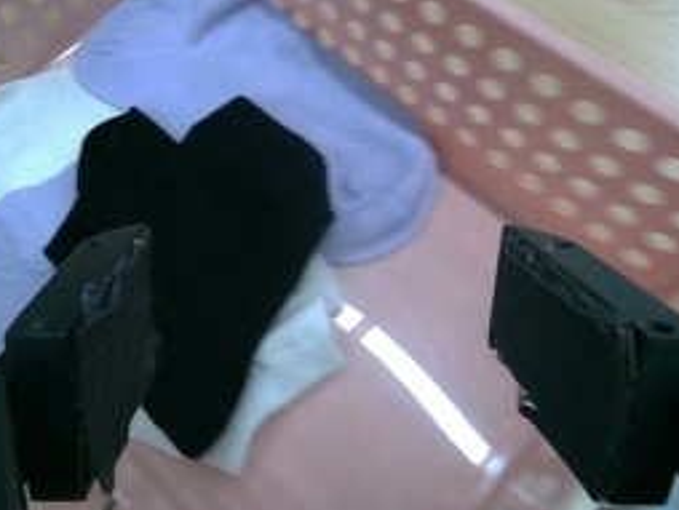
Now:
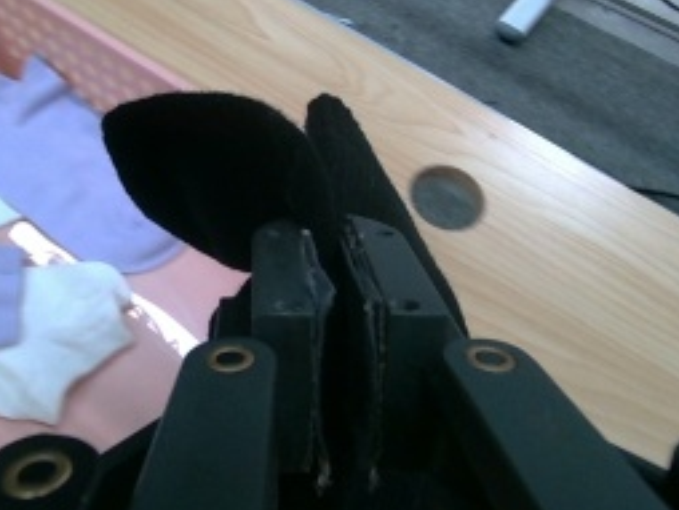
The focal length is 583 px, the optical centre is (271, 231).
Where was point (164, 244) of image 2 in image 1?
[389, 226]
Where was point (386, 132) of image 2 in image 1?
out of view
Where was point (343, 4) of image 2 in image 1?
out of view
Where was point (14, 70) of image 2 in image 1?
out of view
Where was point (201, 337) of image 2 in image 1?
[442, 370]
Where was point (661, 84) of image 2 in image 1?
out of view
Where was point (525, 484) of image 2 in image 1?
on the gripper
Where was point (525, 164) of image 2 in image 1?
out of view
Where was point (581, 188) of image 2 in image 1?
out of view
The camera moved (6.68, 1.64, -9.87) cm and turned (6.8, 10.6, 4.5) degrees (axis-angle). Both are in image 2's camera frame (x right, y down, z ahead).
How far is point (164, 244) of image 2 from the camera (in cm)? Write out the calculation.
Match in image 1: (389, 226)
Lens distortion: small
With the camera's turn undone = (389, 226) rotated by (-6.8, -10.6, -4.5) degrees = (282, 290)
Shift in x = 282 - 164 = 118 px
Pixels from centre = 282 - 271 = 11 px
Depth = (focal length × move right - pixels from centre × move ahead) / shift = (583 × 6.68 - 11 × (-9.87)) / 118 = (3894.44 - (-108.57)) / 118 = 4003.01 / 118 = 33.9 cm
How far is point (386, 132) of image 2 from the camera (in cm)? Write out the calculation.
Match in image 1: out of view, so can't triangulate
Depth ≈ 39.8 cm
